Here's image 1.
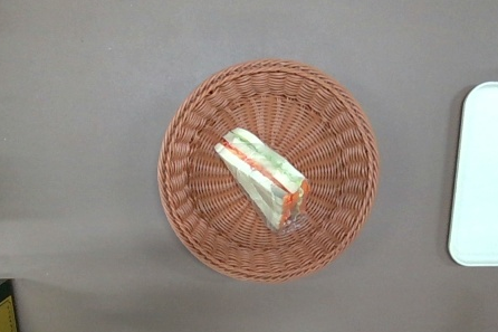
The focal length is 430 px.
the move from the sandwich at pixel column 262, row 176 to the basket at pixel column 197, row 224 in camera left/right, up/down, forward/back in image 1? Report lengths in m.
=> left: 0.087 m, down: 0.057 m and forward: 0.085 m
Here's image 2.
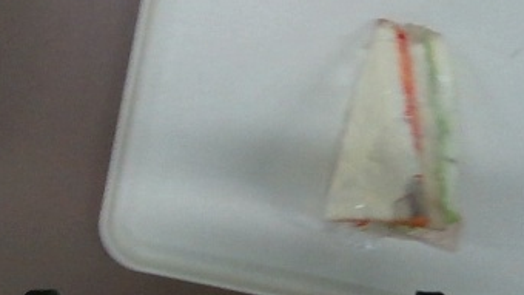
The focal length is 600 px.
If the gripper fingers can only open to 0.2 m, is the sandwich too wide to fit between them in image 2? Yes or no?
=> no
